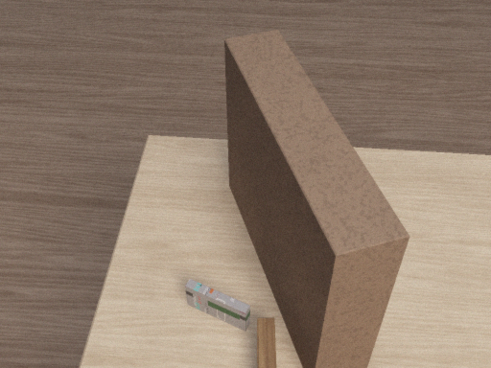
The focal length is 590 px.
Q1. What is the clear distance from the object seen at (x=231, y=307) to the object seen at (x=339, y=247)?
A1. 2.6 centimetres

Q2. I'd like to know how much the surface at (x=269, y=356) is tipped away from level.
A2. 1°

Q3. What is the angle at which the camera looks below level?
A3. 47°

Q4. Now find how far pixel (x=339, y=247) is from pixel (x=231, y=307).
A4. 15.7 centimetres

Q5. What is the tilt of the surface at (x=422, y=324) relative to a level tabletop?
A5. 0°

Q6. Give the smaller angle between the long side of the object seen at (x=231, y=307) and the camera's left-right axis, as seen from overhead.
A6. 27°

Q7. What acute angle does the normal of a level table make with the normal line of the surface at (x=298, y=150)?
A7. 0°

